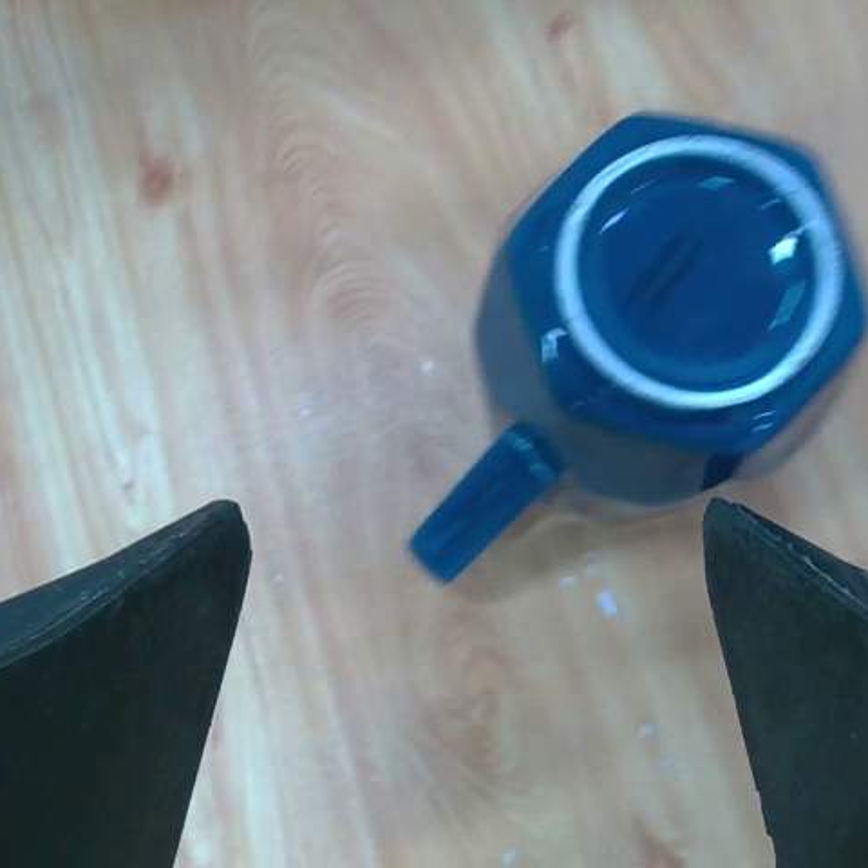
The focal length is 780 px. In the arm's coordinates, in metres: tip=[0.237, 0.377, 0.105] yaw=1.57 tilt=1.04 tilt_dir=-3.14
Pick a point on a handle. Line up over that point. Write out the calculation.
Handle: pixel (516, 471)
Going straight down, the gripper lands at: (456, 528)
Error right in the image ~ 0.013 m
Error up in the image ~ 0.011 m
Image right, in the arm's axes = (cos(yaw), sin(yaw)) = (cos(1.57), sin(1.57)) = (0.001, 1.000)
Image up, in the arm's axes = (-sin(yaw), cos(yaw)) = (-1.000, 0.001)
Move = error right * image right + error up * image up = 0.013 * (0.001, 1.000) + 0.011 * (-1.000, 0.001) = (-0.011, 0.013) m
New position = tip + move = (0.237, 0.377) + (-0.011, 0.013) = (0.226, 0.390) m
Length of the move = sqrt((-0.011)**2 + 0.013**2) = 0.017 m
Lined up already (within 0.02 m)? 0.017 < 0.02, so yes
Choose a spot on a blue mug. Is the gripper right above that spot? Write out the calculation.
Blue mug: pixel (675, 317)
Going straight down, the gripper lands at: (456, 528)
Error right in the image ~ 0.040 m
Error up in the image ~ 0.033 m
Image right, in the arm's axes = (cos(yaw), sin(yaw)) = (cos(1.57), sin(1.57)) = (0.001, 1.000)
Image up, in the arm's axes = (-sin(yaw), cos(yaw)) = (-1.000, 0.001)
Move = error right * image right + error up * image up = 0.040 * (0.001, 1.000) + 0.033 * (-1.000, 0.001) = (-0.033, 0.040) m
New position = tip + move = (0.237, 0.377) + (-0.033, 0.040) = (0.204, 0.417) m
Length of the move = sqrt((-0.033)**2 + 0.040**2) = 0.052 m
Lined up (within 0.02 m)? 0.052 >= 0.02, so no
